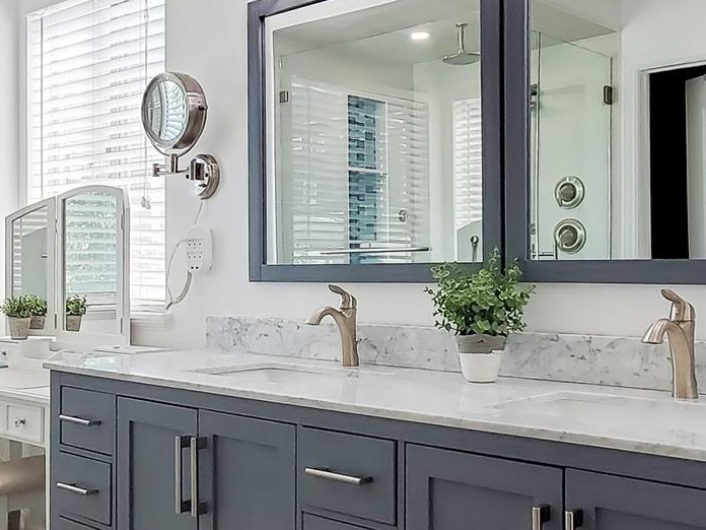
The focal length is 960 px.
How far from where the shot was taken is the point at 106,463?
92.1 inches

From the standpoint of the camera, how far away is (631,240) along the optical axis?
208 centimetres

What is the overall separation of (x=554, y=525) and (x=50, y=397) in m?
1.52

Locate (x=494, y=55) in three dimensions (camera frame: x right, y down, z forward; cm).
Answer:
(33, -49, 229)

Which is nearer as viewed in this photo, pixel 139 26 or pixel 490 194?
pixel 490 194

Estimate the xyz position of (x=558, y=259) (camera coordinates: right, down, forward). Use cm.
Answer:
(45, -1, 219)

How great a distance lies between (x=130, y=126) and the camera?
334cm

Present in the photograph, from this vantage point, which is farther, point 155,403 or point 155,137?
point 155,137

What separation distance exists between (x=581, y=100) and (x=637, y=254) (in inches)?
14.1

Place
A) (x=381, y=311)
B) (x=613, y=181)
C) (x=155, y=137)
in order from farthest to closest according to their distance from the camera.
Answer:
(x=155, y=137)
(x=381, y=311)
(x=613, y=181)

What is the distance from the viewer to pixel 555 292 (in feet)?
7.26

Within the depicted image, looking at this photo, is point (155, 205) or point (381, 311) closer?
point (381, 311)

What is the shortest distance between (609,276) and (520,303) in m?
0.19

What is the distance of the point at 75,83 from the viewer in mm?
3562

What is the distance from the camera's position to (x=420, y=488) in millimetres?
1717

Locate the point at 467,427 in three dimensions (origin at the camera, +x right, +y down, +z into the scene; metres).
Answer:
(0.19, 0.28, 1.64)

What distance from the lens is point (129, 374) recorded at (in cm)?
225

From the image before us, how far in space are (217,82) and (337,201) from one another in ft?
2.12

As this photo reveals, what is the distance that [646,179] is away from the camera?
2.06 m

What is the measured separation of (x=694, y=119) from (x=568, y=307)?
0.47 meters

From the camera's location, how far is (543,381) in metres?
2.17

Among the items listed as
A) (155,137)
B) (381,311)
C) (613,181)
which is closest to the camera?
(613,181)

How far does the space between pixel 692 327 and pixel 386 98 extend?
999 millimetres
